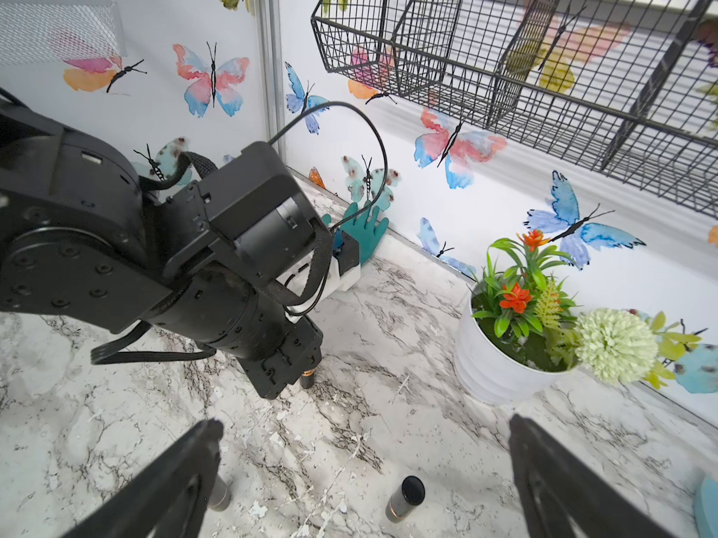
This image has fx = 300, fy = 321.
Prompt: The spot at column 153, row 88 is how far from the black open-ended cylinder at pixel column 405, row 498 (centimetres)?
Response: ~66 centimetres

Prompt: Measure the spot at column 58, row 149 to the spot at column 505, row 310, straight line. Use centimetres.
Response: ~34 centimetres

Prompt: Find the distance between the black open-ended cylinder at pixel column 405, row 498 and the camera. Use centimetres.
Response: ~24 centimetres

